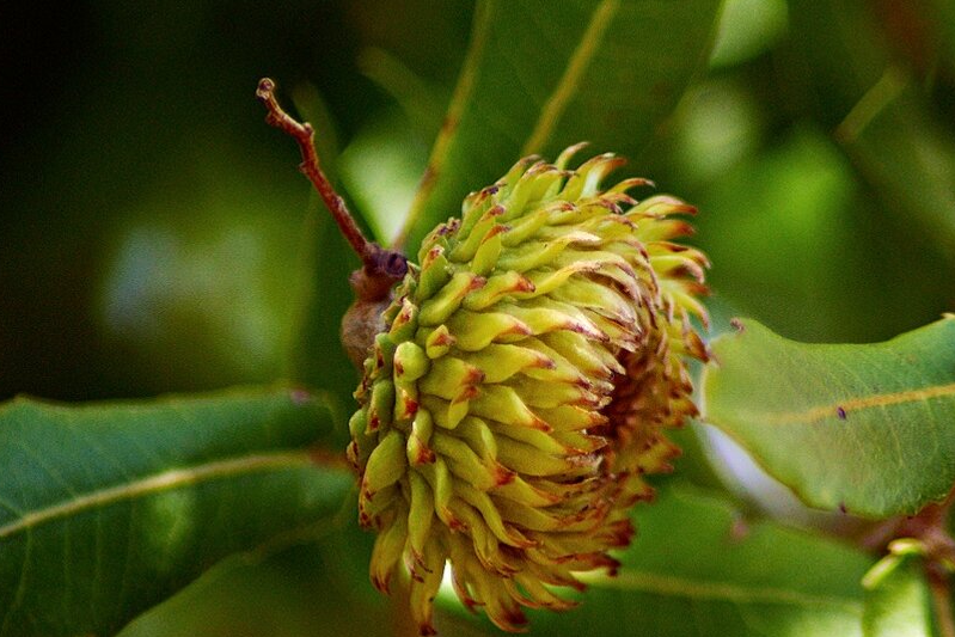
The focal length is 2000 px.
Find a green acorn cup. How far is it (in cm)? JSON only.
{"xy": [522, 386], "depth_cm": 12.0}
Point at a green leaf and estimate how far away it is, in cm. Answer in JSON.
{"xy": [122, 504], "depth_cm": 12.7}
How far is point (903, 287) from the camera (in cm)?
17.5
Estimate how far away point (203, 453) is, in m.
0.132
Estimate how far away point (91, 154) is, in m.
0.184
